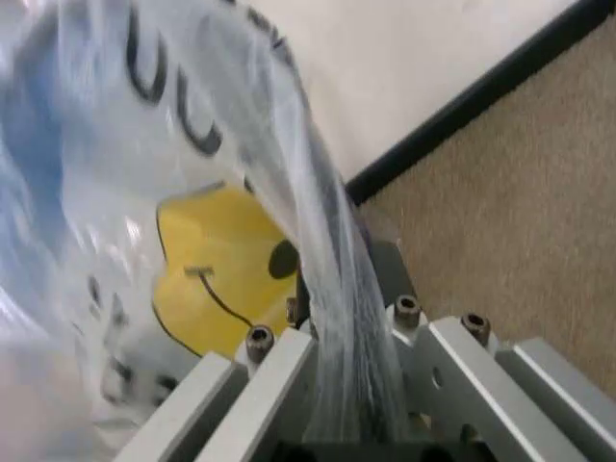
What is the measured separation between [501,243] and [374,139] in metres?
0.21

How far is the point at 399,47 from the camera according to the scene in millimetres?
395

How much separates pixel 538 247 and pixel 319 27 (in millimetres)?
348

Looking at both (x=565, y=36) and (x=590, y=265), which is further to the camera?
(x=565, y=36)

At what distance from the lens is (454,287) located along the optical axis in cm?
43.4

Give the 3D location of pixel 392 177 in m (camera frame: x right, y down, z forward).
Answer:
(0.148, -0.071, 0.527)

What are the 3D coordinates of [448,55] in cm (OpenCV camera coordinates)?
(19.5, -18.1, 42.0)

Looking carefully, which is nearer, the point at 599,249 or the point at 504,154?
the point at 599,249

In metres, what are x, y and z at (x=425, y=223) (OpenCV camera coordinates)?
(0.189, -0.011, 0.484)

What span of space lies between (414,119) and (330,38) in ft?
0.59

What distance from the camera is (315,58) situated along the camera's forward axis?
0.38 meters

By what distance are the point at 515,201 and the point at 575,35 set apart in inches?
8.08

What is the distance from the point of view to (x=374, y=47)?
387 mm

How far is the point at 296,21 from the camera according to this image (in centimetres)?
34.6

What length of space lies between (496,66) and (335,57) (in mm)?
255

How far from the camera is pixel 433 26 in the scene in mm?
389

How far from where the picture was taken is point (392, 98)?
440 mm

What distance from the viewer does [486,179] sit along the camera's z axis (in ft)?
1.50

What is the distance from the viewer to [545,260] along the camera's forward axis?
0.39 meters

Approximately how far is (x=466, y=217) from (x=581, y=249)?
0.13 m

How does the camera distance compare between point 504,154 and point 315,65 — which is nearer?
point 315,65
